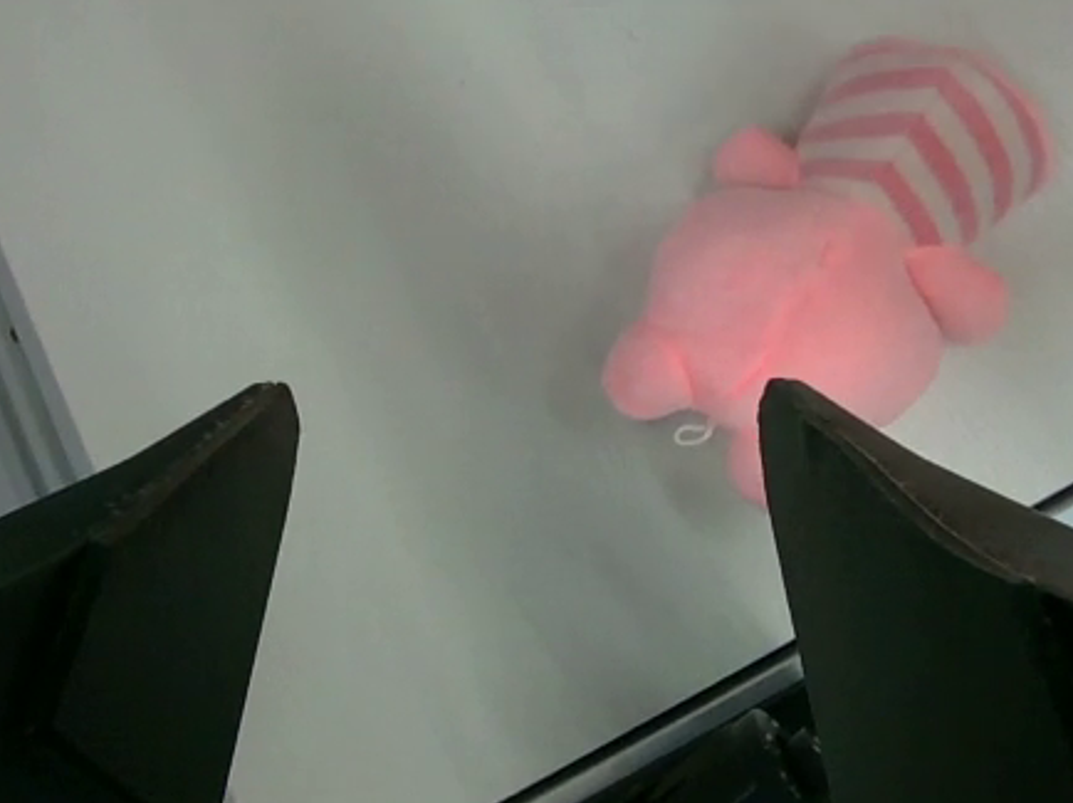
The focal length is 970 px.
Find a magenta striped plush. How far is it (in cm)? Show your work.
Pixel: (918, 132)
Edges: (826, 85), (1032, 193)
Size in the image = √((1032 - 826)² + (193 - 85)²) = 233 px
Physical size ≈ 9.0 cm
Distance from the camera = focal length × physical size / size in the image = 970 × 9.0 / 233 = 37.5 cm
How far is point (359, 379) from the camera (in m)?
0.47
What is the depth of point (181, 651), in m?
0.10
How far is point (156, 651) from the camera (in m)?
0.10
